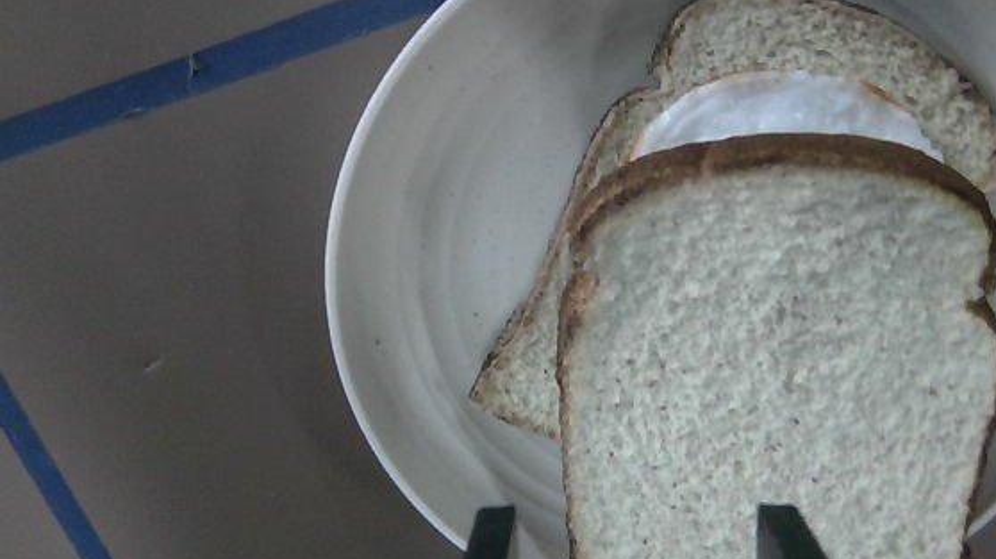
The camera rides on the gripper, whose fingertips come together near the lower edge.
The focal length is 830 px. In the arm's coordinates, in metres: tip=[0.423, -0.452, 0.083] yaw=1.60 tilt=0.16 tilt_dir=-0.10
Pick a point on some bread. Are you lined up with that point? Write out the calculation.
Bread: at (779, 334)
Spot straight below the gripper: (625, 427)
Error right in the picture ~ 0.036 m
Error up in the picture ~ 0.028 m
Picture right, in the arm's axes = (cos(yaw), sin(yaw)) = (cos(1.60), sin(1.60)) = (-0.029, 1.000)
Picture up, in the arm's axes = (-sin(yaw), cos(yaw)) = (-1.000, -0.029)
Move = error right * picture right + error up * picture up = 0.036 * (-0.029, 1.000) + 0.028 * (-1.000, -0.029) = (-0.029, 0.035) m
Goal = tip + move = (0.423, -0.452) + (-0.029, 0.035) = (0.394, -0.417) m
Distance to move = sqrt((-0.029)**2 + 0.035**2) = 0.045 m
Lined up (within 0.02 m)? 0.045 >= 0.02, so no
